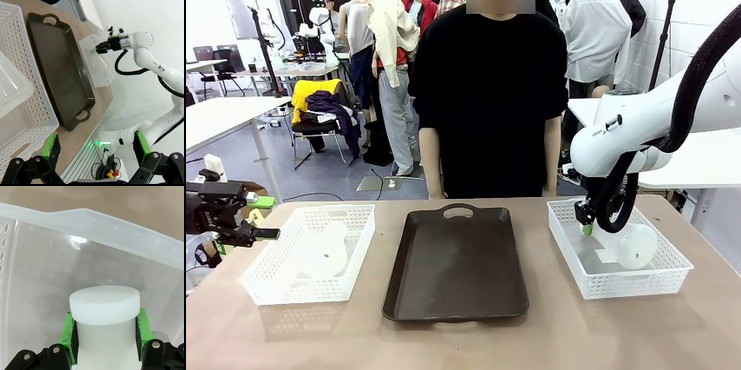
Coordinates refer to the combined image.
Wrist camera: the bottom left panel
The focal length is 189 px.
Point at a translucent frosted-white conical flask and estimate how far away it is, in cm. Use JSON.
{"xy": [105, 301], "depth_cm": 12.3}
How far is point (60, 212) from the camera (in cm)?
7.2
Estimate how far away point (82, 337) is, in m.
0.128
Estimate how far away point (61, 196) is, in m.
0.137
